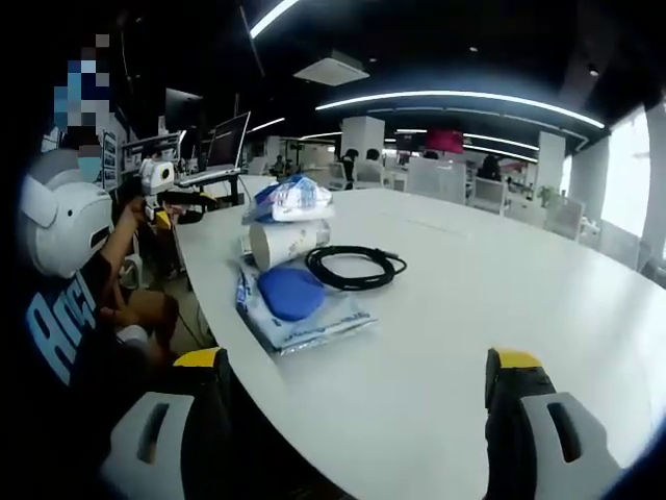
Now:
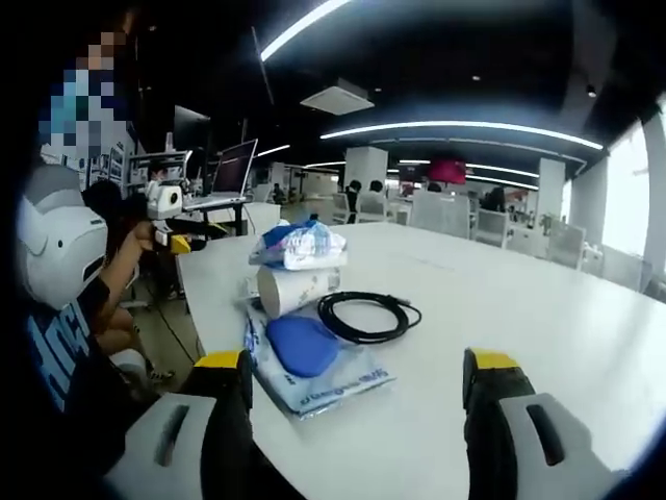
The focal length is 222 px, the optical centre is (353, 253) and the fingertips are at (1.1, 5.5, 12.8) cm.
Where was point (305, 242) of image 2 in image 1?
[292, 195]
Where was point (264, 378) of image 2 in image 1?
[253, 323]
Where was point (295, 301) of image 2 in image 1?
[284, 253]
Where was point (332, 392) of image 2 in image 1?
[314, 330]
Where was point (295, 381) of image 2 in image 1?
[281, 324]
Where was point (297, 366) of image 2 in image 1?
[284, 310]
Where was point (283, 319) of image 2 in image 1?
[274, 271]
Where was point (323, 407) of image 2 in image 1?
[303, 343]
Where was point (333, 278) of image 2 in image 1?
[323, 234]
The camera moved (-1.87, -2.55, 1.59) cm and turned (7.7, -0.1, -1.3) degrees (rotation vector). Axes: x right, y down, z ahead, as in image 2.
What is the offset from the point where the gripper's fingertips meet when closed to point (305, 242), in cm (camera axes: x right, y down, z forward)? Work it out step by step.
Same point in image 1: (292, 195)
Lens distortion: too large to triangulate
Depth ≈ 25.4 cm
Right of the camera = (x − centre x) × depth ÷ focal length = (305 − 353) × 25.4 ÷ 222 = -5.5 cm
Down from the camera = (y − centre y) × depth ÷ focal length = (242 − 253) × 25.4 ÷ 222 = -1.3 cm
Offset = (right, down, depth) − fingertips = (-5.5, -1.3, 25.4) − (1.1, 5.5, 12.8) = (-6.6, -6.8, 12.6) cm
Between the fingers? no
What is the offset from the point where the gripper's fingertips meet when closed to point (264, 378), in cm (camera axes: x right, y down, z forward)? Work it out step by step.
Same point in image 1: (253, 323)
Lens distortion: too large to triangulate
Depth ≈ 17.8 cm
Right of the camera ≈ -8.7 cm
Down from the camera ≈ 12.2 cm
Offset = (right, down, depth) − fingertips = (-8.7, 12.2, 17.8) − (1.1, 5.5, 12.8) = (-9.8, 6.7, 5.0) cm
Between the fingers? no
